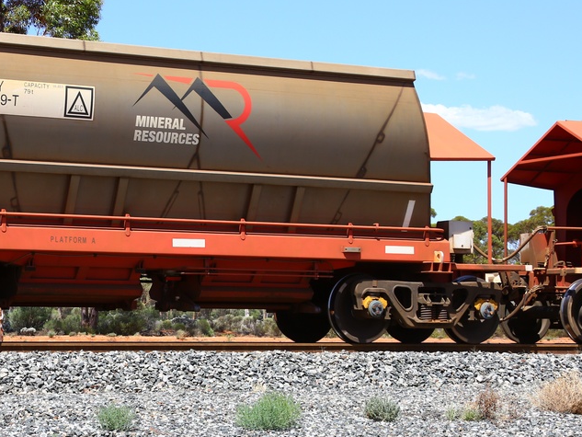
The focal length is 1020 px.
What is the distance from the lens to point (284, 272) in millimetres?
14921

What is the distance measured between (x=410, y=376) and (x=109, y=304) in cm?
447

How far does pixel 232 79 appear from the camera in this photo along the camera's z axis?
46.8ft

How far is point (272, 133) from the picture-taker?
14.5 m

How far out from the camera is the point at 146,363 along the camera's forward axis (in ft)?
37.3

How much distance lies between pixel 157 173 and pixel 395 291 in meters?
4.08

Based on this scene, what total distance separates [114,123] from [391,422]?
6.08m

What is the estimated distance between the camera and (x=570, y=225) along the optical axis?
1958 cm

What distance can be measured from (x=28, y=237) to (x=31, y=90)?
1.88 meters

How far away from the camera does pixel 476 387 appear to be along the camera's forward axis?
1217cm

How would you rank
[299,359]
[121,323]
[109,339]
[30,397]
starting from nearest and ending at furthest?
[30,397]
[299,359]
[109,339]
[121,323]

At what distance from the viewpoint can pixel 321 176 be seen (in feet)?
48.9

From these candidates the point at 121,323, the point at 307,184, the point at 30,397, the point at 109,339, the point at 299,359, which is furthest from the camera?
the point at 121,323

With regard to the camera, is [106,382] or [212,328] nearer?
[106,382]

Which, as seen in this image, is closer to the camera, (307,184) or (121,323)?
(307,184)

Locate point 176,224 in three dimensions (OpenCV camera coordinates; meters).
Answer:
(-1.57, 0.07, 13.90)

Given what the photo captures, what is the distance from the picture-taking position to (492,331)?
1611 cm

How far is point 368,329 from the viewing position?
15.3 m

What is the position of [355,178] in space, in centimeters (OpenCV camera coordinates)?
(93, -59, 1519)

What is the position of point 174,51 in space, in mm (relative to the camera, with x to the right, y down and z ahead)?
(-1592, -2270, 13892)

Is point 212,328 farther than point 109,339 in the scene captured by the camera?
Yes

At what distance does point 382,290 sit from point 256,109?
10.5ft

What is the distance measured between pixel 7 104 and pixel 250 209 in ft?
12.3
